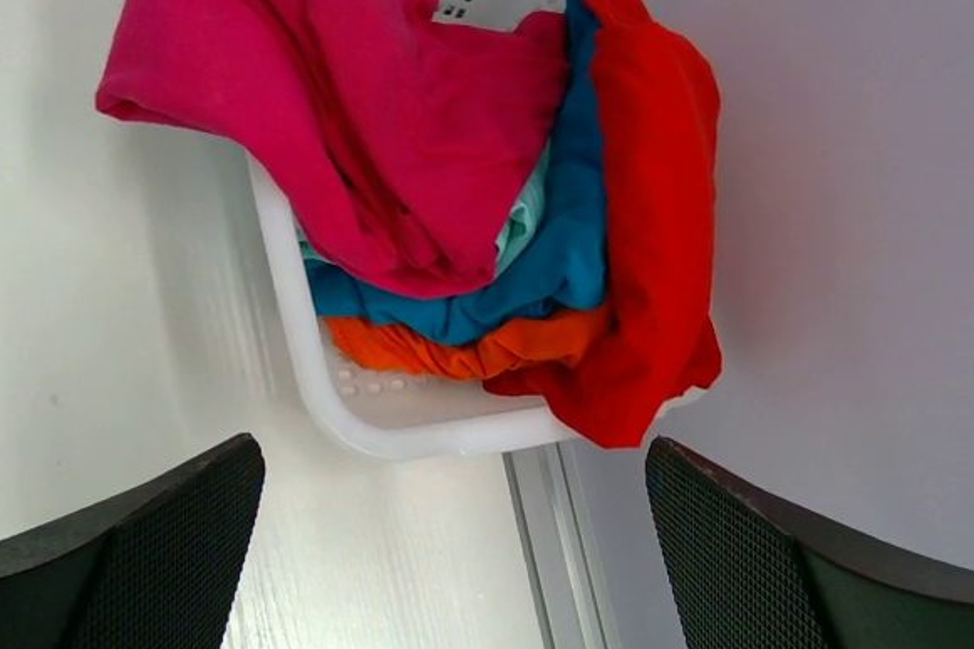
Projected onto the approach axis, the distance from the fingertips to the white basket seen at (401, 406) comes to 14.6 cm.
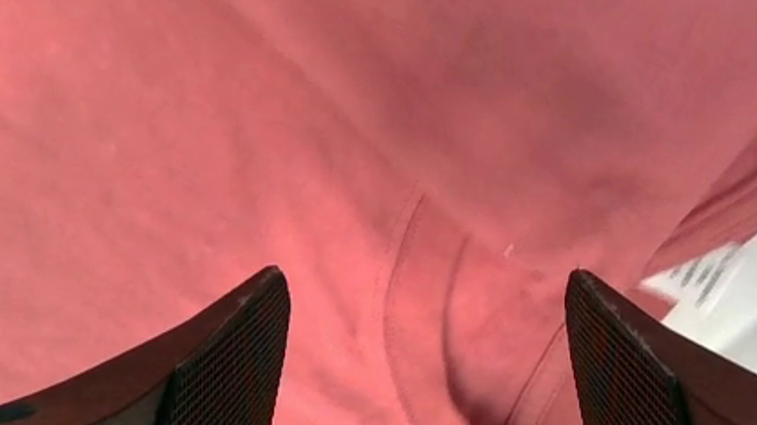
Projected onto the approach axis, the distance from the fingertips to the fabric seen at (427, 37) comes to 8.3 cm.
